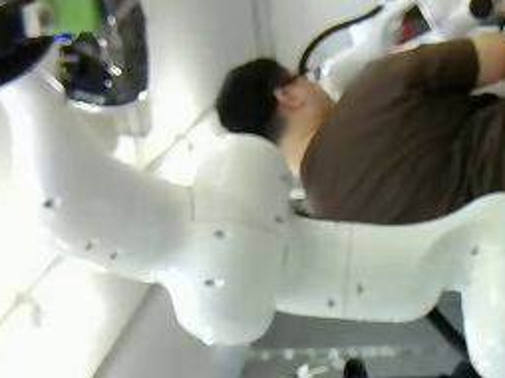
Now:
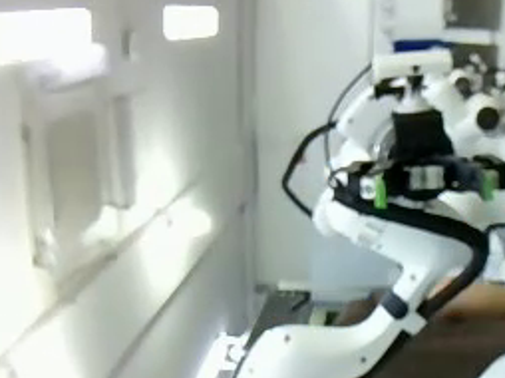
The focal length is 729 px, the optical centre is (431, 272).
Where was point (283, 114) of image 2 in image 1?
[300, 30]
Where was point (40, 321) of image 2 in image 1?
[62, 256]
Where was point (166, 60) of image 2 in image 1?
out of view
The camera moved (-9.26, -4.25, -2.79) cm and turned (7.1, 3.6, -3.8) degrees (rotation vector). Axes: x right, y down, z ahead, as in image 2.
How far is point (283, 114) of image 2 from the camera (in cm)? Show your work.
Match in image 1: (300, 30)
Lens distortion: too large to triangulate
Estimated depth ≈ 591.5 cm
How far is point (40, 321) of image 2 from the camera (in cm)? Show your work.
Match in image 1: (62, 256)
Lens distortion: too large to triangulate
Estimated depth ≈ 247.6 cm
